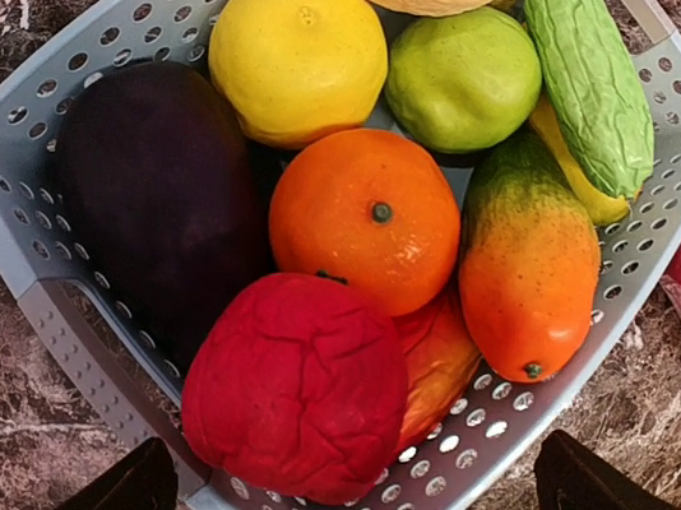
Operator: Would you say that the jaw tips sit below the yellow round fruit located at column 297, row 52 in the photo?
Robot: Yes.
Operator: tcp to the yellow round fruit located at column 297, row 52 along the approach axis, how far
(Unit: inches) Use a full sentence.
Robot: The axial distance from the jaws to the yellow round fruit located at column 297, row 52 is 4in.
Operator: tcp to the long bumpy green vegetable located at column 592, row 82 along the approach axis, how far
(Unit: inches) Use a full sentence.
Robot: The axial distance from the jaws to the long bumpy green vegetable located at column 592, row 82 is 4in.
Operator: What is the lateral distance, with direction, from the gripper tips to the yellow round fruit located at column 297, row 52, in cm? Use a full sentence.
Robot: The off-center distance of the yellow round fruit located at column 297, row 52 from the gripper centerline is 2cm left.
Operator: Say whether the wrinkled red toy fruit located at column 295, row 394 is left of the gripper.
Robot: Yes
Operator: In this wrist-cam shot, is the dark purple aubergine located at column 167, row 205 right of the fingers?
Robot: No
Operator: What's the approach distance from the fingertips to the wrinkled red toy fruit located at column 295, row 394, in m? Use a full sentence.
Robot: In the pointing direction, the distance still to close between the jaws and the wrinkled red toy fruit located at column 295, row 394 is 0.01m.
